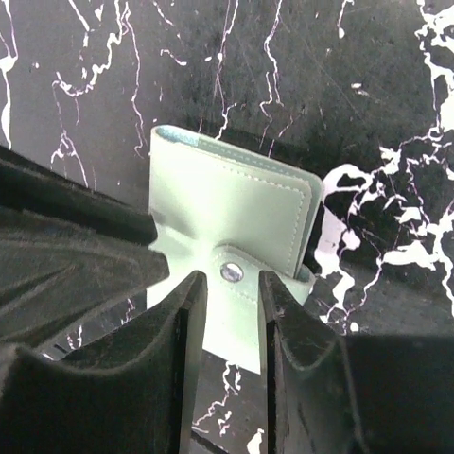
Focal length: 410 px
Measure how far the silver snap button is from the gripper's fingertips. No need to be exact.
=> 1 in
